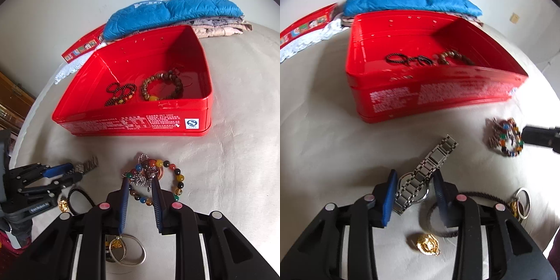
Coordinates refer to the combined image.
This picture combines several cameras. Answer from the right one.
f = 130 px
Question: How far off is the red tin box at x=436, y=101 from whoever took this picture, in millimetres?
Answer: 138mm

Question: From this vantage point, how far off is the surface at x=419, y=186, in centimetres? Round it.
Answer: 12cm

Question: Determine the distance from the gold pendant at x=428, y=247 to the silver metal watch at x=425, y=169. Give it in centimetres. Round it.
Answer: 8cm

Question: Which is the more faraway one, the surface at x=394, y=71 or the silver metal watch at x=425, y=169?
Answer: the silver metal watch at x=425, y=169

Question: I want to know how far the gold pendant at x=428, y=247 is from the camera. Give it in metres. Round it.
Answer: 0.09m

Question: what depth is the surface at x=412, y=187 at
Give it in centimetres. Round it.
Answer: 12cm

